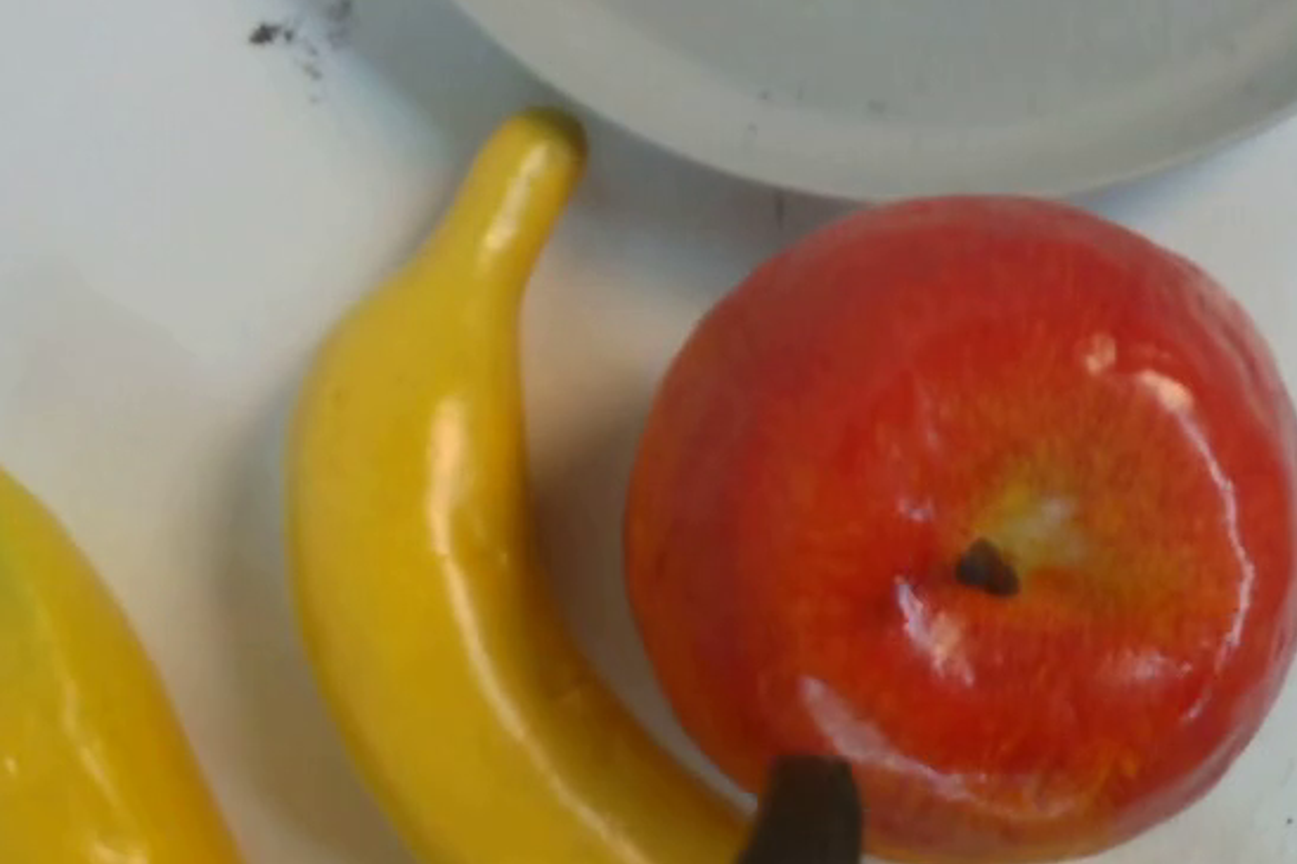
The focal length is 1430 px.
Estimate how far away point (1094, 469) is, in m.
0.147
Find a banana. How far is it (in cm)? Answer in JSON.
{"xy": [550, 813], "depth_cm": 18.8}
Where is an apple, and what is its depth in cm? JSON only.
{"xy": [976, 510], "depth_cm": 14.8}
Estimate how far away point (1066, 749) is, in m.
0.150
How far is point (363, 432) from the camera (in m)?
0.189
